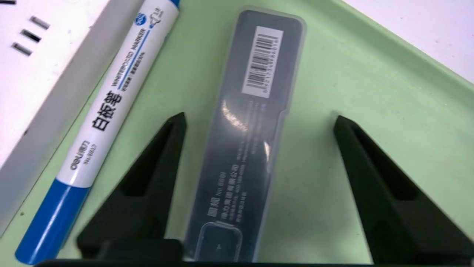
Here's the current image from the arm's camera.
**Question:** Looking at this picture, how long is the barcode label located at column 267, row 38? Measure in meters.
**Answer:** 0.03

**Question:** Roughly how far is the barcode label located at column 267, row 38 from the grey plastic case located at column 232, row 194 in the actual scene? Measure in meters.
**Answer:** 0.08

